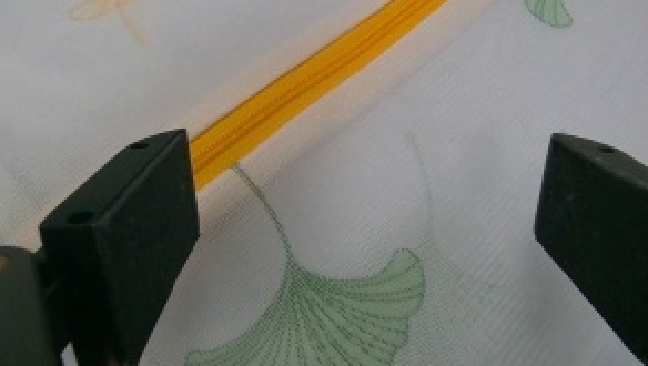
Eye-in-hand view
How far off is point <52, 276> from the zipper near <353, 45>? It comes to 10.0 cm.
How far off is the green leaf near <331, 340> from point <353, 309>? It comes to 0.8 cm.
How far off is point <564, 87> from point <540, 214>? It comes to 4.9 cm.
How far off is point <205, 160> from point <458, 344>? It comes to 7.6 cm.
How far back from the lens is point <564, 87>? Point <564, 87> sits about 13.3 cm away.
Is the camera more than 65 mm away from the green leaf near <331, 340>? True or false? True
